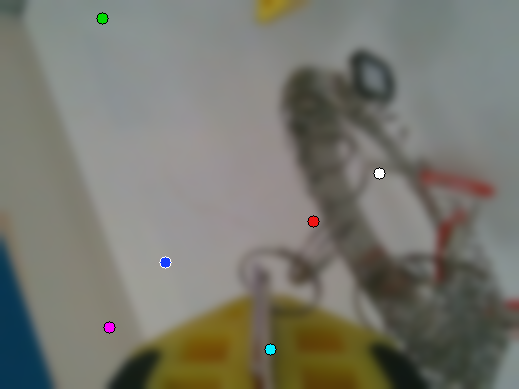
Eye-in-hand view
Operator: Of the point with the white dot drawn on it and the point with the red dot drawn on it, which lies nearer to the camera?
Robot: the point with the white dot drawn on it
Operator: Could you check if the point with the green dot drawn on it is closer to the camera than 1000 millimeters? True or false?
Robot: true
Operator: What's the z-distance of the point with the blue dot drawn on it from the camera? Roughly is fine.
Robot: 461 millimeters
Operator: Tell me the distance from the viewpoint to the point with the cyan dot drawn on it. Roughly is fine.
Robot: 61 millimeters
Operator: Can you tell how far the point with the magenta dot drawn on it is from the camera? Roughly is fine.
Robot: 539 millimeters
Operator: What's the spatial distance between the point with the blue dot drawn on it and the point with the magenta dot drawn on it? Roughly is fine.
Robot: 193 millimeters
